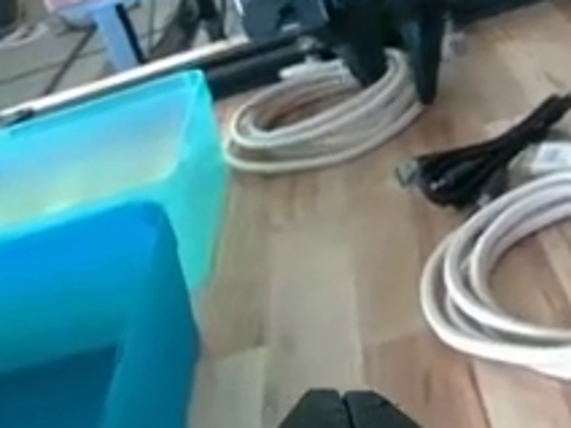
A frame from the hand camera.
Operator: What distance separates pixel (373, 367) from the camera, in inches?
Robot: 14.4
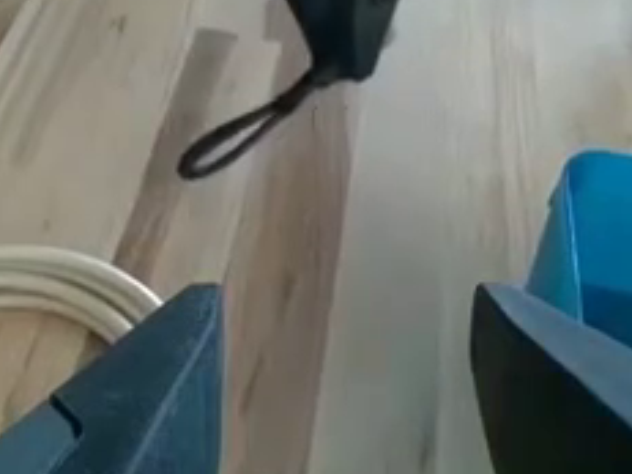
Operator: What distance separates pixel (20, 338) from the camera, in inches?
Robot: 12.8
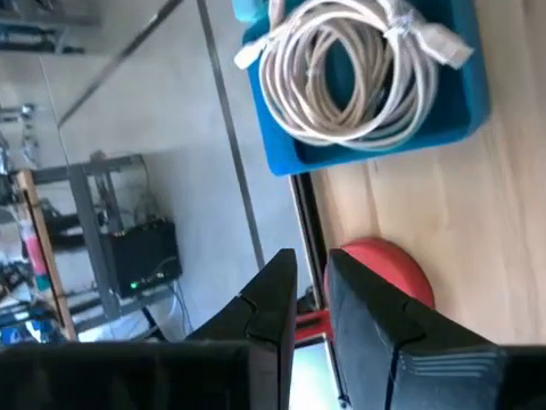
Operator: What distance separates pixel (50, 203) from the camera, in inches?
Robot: 125.5
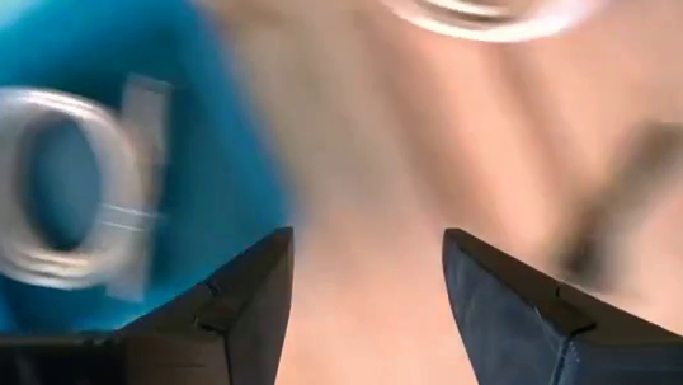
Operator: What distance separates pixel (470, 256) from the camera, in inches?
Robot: 3.5
